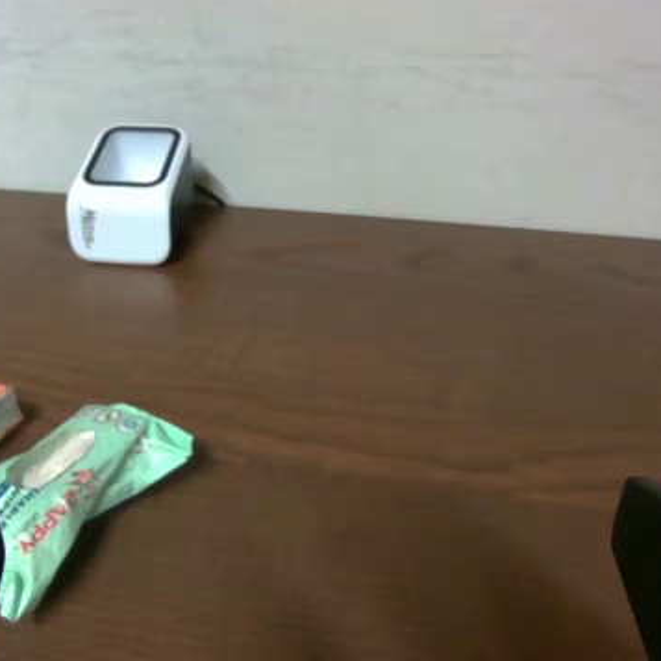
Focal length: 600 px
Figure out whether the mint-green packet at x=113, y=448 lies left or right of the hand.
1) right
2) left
2

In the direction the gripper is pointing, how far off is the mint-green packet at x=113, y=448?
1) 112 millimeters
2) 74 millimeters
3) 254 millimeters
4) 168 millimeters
4

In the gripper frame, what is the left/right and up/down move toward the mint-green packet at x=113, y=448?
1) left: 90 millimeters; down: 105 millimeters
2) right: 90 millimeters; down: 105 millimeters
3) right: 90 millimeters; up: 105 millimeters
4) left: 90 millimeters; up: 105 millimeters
1

